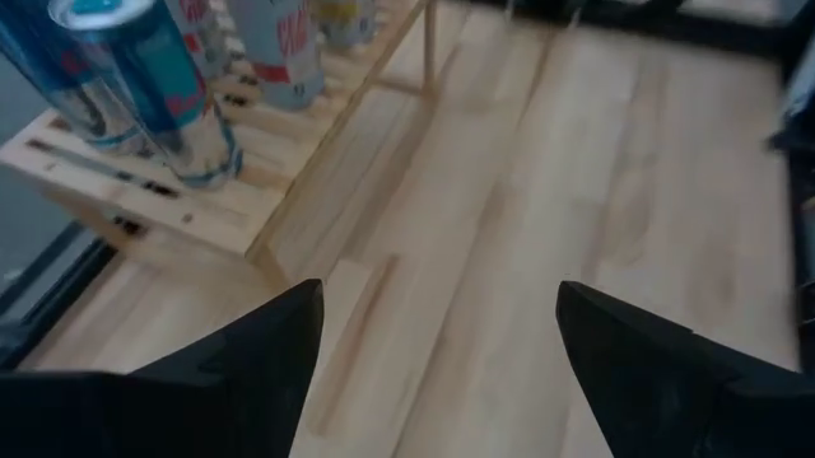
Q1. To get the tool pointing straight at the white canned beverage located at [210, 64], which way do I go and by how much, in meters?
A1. Jog 0.188 m to the left and 0.073 m up.

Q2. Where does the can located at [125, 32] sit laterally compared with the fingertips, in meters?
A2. Close to 0.153 m to the left.

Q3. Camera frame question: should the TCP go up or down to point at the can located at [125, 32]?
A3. Direction: up.

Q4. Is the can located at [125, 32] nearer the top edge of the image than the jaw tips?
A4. Yes.

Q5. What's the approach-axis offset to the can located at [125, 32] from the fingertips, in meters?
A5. The can located at [125, 32] is 0.129 m ahead.

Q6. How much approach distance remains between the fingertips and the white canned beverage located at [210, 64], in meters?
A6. Estimated 0.294 m.

